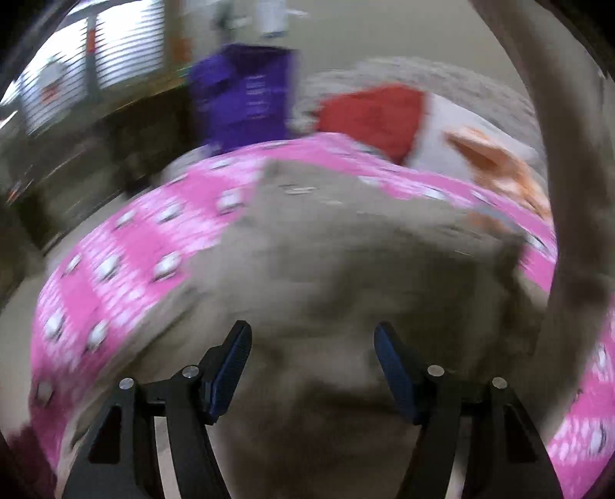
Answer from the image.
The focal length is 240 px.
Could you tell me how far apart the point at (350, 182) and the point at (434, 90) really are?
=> 69 cm
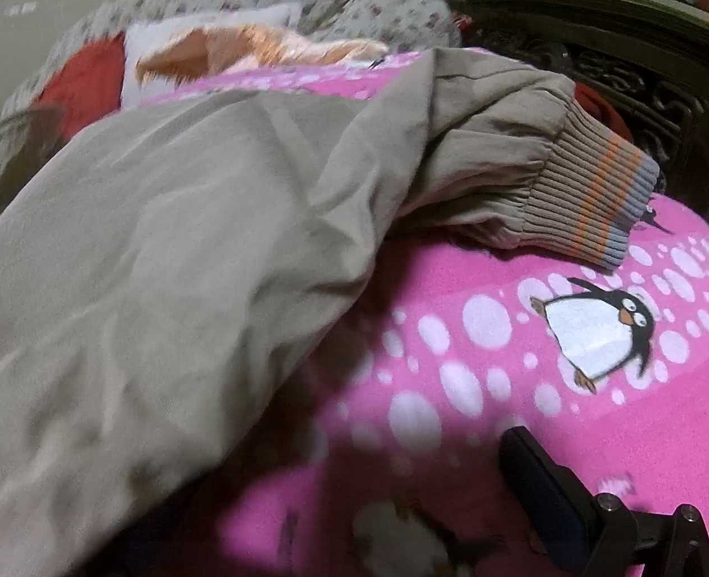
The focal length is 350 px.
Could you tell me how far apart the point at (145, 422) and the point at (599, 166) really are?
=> 16 cm
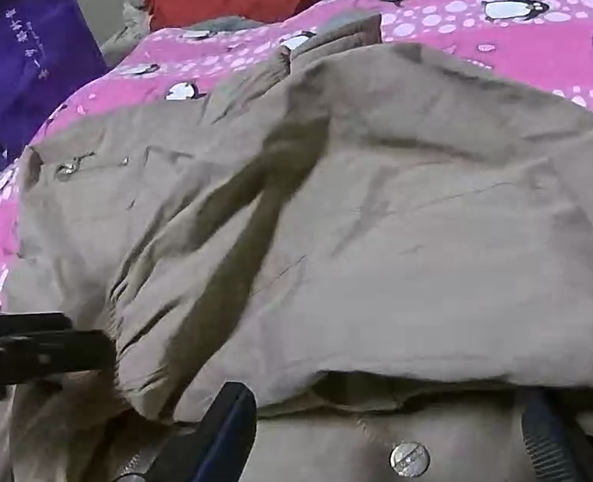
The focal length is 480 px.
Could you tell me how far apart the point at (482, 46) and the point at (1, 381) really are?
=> 33 cm
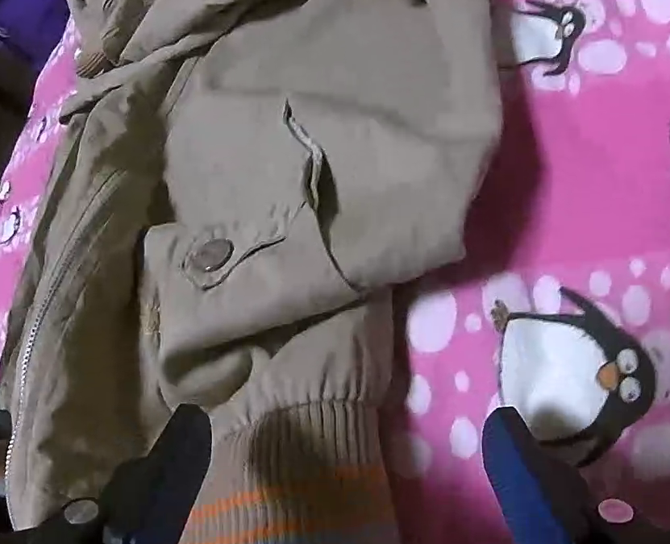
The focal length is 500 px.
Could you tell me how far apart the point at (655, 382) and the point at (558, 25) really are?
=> 14 cm
